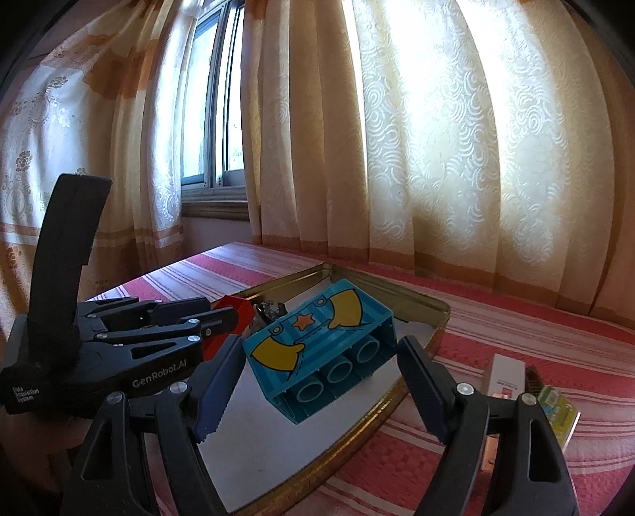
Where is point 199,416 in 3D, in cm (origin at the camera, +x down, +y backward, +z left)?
(4.6, -6.2, 3.9)

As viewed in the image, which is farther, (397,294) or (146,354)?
(397,294)

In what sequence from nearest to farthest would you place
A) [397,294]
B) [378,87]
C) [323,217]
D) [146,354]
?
[146,354] < [397,294] < [378,87] < [323,217]

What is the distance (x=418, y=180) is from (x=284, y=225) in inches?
12.44

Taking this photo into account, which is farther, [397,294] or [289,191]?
[289,191]

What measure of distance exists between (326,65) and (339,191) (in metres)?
0.269

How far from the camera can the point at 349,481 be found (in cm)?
12.1

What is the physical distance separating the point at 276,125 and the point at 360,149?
0.198 m

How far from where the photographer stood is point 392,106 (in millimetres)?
332

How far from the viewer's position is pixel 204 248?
84.3cm

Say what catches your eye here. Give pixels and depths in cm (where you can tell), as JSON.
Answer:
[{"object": "white box", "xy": [506, 376], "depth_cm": 16.4}, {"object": "blue brick", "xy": [323, 345], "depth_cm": 9.7}, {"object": "green packet", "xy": [558, 413]}, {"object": "red brick", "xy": [244, 314], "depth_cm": 19.5}]

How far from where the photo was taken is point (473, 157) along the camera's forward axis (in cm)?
30.0

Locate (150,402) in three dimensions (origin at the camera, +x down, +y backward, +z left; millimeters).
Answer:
(46, -62, 60)

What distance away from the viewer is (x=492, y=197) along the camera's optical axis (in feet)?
1.018

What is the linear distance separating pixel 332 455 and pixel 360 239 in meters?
0.414

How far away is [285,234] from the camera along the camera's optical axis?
0.574m

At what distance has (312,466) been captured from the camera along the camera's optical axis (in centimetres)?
9.7

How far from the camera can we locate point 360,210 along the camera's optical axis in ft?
1.480
